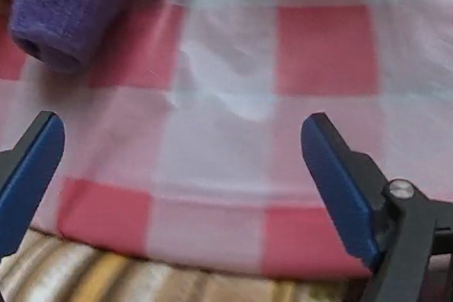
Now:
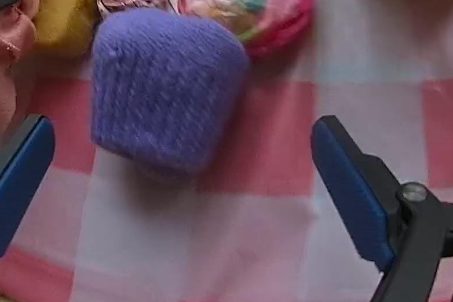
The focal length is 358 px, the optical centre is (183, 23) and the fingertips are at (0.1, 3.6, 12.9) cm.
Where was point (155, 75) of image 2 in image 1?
out of view
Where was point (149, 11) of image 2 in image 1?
out of view
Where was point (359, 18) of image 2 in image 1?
out of view
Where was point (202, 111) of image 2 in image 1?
[78, 9]
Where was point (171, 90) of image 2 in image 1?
out of view
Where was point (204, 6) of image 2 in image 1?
out of view
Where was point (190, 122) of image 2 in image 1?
[69, 15]
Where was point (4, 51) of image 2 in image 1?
out of view
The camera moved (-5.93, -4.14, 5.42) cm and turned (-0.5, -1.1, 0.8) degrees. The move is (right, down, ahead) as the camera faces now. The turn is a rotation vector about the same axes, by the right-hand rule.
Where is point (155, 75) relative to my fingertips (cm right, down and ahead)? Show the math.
In image 1: out of view, so can't triangulate
Depth by eye ≈ 13.1 cm
Right of the camera = (x - centre x) · depth / focal length = (155 - 183) · 13.1 / 358 = -1.0 cm
Down from the camera = (y - centre y) · depth / focal length = (75 - 23) · 13.1 / 358 = 1.9 cm
Offset = (right, down, depth) - fingertips = (-1.0, 1.9, 13.1) - (0.1, 3.6, 12.9) = (-1.1, -1.7, 0.2) cm
Between the fingers? maybe
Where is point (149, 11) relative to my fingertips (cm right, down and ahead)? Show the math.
In image 1: out of view, so can't triangulate
Depth by eye ≈ 14.8 cm
Right of the camera = (x - centre x) · depth / focal length = (149 - 183) · 14.8 / 358 = -1.4 cm
Down from the camera = (y - centre y) · depth / focal length = (11 - 23) · 14.8 / 358 = -0.5 cm
Offset = (right, down, depth) - fingertips = (-1.4, -0.5, 14.8) - (0.1, 3.6, 12.9) = (-1.5, -4.1, 1.9) cm
Between the fingers? no
